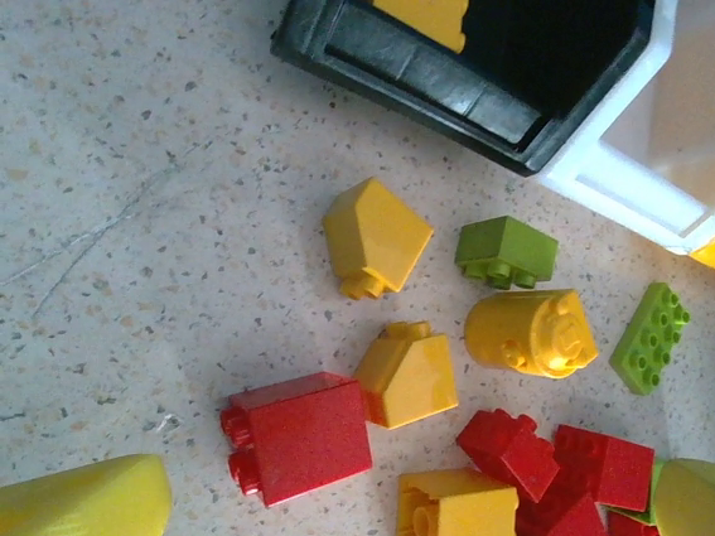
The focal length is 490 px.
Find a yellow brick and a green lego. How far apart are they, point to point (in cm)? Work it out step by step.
Yellow brick: pixel (455, 532), depth ≈ 18.8 cm
Green lego: pixel (506, 252), depth ≈ 20.4 cm
Gap in the image plane ≈ 11.1 cm
Depth gap = 20.4 - 18.8 = 1.6 cm
Distance = √(gap in the image plane² + depth gap²) = √(11.1² + 1.6²) = 11.2 cm
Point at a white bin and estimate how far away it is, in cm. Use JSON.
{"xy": [679, 151], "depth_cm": 28.4}
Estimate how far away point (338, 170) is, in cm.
20.1
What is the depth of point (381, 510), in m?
0.207
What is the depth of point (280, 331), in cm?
18.7
